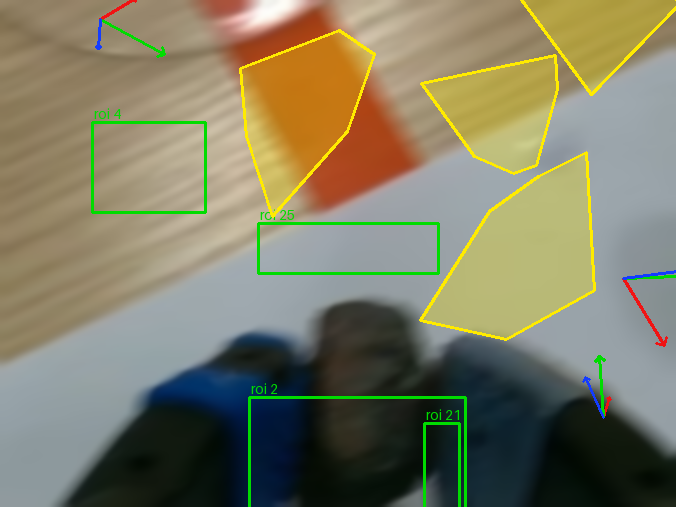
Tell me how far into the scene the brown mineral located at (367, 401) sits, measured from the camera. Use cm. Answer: 11.8
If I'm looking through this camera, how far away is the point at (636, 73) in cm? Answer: 16.7
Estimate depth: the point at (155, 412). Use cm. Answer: 10.0
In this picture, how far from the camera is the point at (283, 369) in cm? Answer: 11.4
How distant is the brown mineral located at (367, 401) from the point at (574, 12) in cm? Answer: 9.0
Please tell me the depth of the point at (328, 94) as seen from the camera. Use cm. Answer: 15.9
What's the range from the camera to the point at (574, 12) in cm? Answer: 17.1
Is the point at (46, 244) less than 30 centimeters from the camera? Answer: Yes.
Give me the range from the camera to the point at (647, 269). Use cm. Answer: 15.4
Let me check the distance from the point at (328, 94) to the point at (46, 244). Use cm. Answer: 5.4
